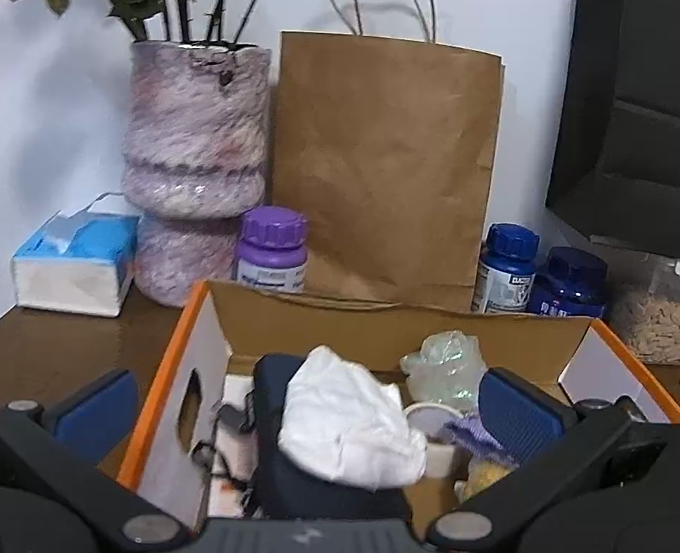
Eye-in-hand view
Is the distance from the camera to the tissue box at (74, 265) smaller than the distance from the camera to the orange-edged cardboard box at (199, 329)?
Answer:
no
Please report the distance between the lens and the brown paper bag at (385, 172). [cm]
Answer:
46 centimetres
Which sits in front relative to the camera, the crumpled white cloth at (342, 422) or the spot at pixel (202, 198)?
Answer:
the crumpled white cloth at (342, 422)
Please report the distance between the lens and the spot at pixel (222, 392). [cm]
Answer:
37 centimetres
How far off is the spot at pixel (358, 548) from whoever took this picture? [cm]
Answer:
6 centimetres
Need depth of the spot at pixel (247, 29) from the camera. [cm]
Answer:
48 centimetres
